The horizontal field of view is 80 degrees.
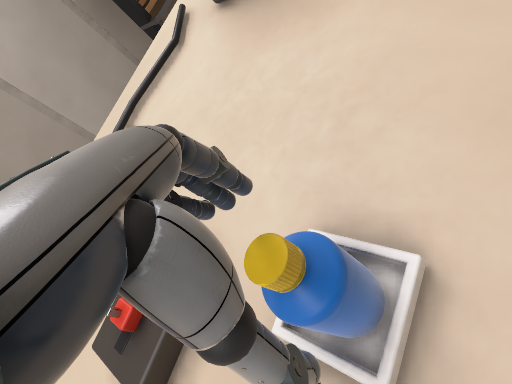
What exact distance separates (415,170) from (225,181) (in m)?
0.22

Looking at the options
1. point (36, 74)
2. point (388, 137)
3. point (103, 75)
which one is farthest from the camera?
point (103, 75)

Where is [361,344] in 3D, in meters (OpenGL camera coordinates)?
(0.090, -0.130, -0.261)

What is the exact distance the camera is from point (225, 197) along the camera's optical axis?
20.5cm

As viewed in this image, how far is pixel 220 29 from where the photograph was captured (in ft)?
2.39

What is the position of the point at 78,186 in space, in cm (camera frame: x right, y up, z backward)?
(-4.1, 0.1, -7.1)

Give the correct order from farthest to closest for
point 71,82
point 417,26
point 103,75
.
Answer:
point 103,75 → point 71,82 → point 417,26

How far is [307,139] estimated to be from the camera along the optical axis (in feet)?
1.35

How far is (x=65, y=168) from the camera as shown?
7.5 centimetres

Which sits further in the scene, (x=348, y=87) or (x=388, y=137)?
(x=348, y=87)

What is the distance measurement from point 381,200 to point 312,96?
0.658 feet

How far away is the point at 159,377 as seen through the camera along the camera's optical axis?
354mm

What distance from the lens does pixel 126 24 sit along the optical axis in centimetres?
231.8

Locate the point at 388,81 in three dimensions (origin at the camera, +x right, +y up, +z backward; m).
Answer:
(0.163, 0.136, -0.377)

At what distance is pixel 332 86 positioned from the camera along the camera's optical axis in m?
0.43

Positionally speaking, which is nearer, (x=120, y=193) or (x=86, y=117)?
(x=120, y=193)

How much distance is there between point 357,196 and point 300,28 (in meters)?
0.36

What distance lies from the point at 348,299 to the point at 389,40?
0.36 m

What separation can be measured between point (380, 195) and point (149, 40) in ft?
8.72

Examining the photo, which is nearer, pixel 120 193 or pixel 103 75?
pixel 120 193

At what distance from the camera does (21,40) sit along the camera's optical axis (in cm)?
187.8

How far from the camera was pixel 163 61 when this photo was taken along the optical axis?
807 millimetres

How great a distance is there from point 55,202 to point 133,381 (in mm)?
365
